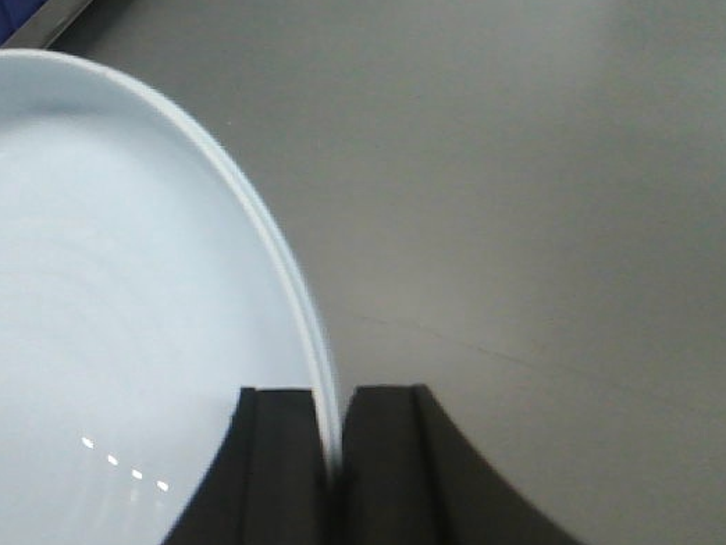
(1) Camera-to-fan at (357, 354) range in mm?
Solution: not in frame
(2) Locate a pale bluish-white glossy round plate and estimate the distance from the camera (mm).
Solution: (68, 316), 166 mm
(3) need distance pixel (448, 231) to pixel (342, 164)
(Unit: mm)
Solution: 319
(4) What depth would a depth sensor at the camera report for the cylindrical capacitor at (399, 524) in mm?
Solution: no cylindrical capacitor visible
